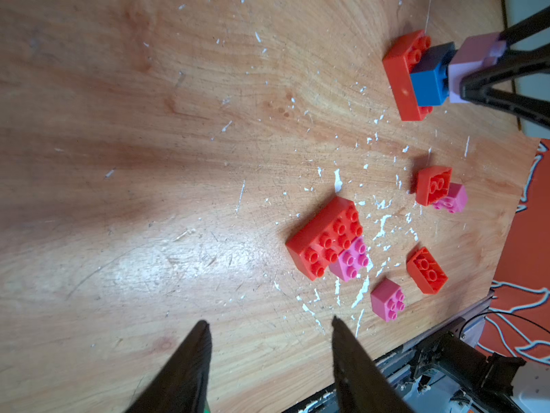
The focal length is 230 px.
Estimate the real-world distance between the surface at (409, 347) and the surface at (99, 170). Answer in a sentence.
The distance separating the surface at (409, 347) and the surface at (99, 170) is roughly 49.4 cm.
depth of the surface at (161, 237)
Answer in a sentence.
The camera's distance to the surface at (161, 237) comes out to 13.4 cm.
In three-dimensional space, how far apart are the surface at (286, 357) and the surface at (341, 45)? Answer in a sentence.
The estimated distance from the surface at (341, 45) to the surface at (286, 357) is 25.5 cm.
